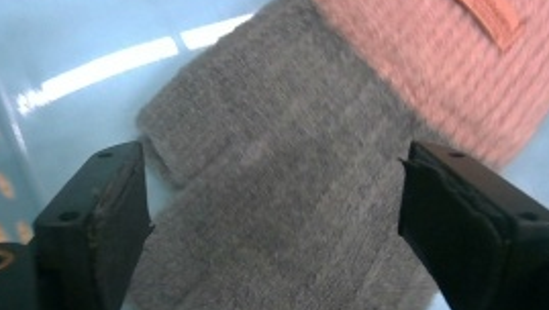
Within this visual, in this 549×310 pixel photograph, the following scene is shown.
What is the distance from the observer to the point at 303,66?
0.636 ft

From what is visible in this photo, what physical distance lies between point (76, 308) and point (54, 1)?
15.0cm

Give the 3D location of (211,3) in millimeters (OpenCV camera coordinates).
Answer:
(-28, -66, 194)

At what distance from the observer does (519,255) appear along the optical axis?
7.4 centimetres

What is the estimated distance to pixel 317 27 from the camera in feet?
0.649

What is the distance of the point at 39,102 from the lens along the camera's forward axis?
174 mm

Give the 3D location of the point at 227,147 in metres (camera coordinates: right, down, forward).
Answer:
(-0.020, -0.003, 0.184)

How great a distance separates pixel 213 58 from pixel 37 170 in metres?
0.085

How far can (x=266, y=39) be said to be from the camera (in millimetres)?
192

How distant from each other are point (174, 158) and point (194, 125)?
0.016 m

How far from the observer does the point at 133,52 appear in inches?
7.26

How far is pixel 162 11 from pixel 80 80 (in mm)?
45

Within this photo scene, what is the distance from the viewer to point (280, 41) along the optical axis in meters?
0.194

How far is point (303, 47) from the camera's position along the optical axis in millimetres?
195

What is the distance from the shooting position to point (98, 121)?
0.584 ft

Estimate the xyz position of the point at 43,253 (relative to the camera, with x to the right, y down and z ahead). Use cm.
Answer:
(-3.8, 1.6, 6.9)

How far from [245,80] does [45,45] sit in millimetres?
83

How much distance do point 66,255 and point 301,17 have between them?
15.6cm
